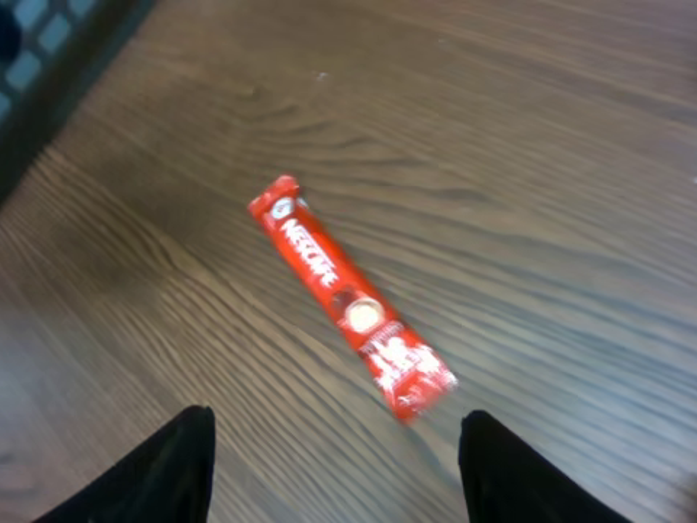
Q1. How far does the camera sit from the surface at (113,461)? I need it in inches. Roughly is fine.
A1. Looks like 10 in.

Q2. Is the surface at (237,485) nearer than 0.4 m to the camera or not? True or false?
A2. true

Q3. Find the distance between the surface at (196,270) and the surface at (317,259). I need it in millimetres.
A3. Looks like 87 mm.

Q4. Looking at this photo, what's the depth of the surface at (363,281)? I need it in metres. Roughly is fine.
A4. About 0.25 m.

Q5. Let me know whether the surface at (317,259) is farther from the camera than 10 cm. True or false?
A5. true

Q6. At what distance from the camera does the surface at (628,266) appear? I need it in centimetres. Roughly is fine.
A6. It's roughly 23 cm from the lens.

